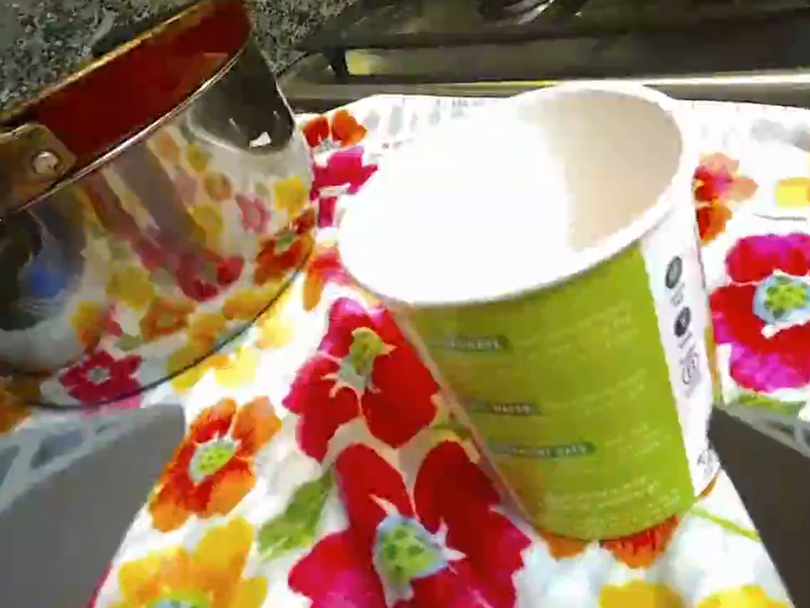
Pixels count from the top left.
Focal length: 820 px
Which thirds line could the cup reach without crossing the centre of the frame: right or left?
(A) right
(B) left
A
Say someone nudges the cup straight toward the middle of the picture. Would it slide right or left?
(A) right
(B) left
B
